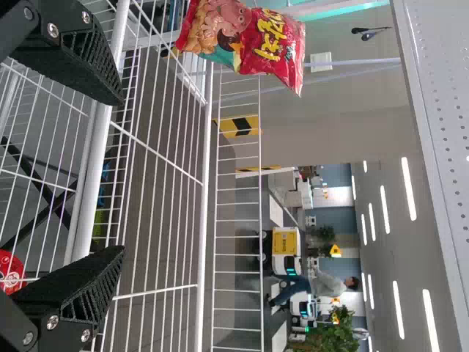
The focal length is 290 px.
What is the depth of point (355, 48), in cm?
163.2
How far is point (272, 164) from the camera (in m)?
2.27
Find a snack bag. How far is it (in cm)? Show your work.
Pixel: (253, 40)
Opposite edges: (186, 16), (303, 59)
Span in pixels = sqrt((303 - 186)^2 + (59 - 16)^2) = 125 px
Physical span ≈ 21.7 cm
Distance = focal length * physical span / span in pixels = 290 * 21.7 / 125 = 50.3 cm
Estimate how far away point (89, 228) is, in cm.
24.7
